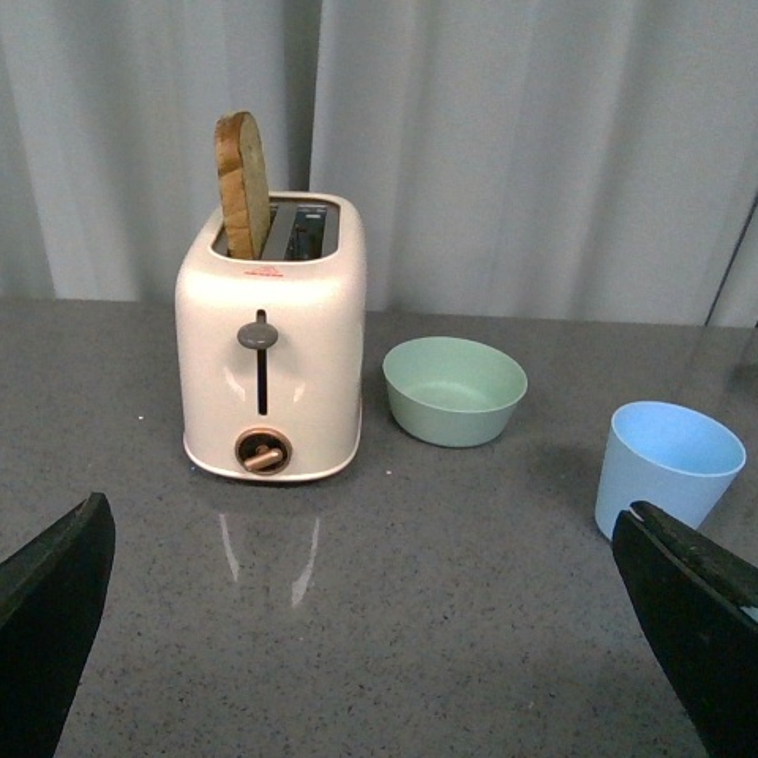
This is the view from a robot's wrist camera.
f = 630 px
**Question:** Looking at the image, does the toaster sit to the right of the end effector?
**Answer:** No

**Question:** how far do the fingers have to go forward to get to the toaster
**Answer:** Approximately 267 millimetres

